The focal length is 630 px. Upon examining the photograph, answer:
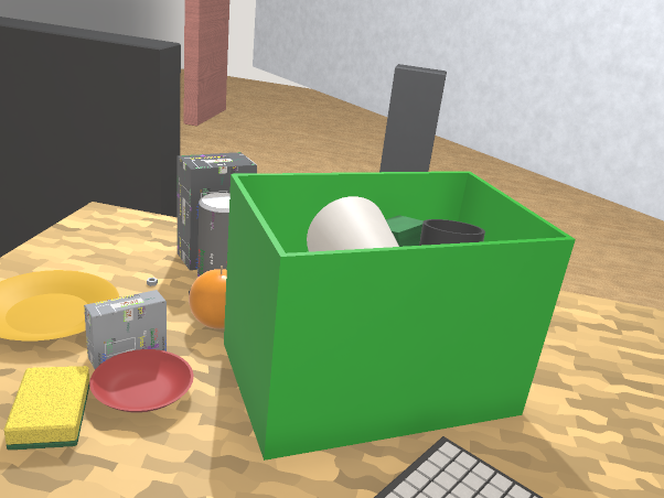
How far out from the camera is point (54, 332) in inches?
29.53

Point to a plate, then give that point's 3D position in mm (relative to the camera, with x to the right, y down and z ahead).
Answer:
(41, 304), at (-369, 71, 800)

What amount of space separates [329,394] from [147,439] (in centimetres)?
18.5

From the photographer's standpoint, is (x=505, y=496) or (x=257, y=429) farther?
(x=257, y=429)

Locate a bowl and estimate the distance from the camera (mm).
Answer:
[141,380], 687 mm

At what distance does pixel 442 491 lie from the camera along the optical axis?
1.877ft

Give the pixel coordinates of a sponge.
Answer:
(47, 408)

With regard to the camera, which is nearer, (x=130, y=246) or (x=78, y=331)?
(x=78, y=331)

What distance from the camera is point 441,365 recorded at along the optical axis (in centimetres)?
63.2

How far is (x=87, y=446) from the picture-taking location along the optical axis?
598mm

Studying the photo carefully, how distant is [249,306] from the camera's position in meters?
0.627

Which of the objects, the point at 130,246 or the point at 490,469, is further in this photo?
the point at 130,246

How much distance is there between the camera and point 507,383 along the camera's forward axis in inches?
26.73

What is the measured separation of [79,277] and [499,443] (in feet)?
1.877

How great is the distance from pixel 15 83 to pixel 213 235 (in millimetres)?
1282

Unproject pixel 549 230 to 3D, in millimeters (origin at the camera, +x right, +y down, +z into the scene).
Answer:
(223, -19, 643)

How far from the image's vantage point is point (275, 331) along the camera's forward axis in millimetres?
543

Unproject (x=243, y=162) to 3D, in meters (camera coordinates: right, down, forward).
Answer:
(-0.129, -0.125, 0.913)

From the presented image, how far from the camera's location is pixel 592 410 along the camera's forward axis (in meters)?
0.733

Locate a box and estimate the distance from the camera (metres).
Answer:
(125, 325), 0.698 metres

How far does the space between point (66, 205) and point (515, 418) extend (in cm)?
162.6
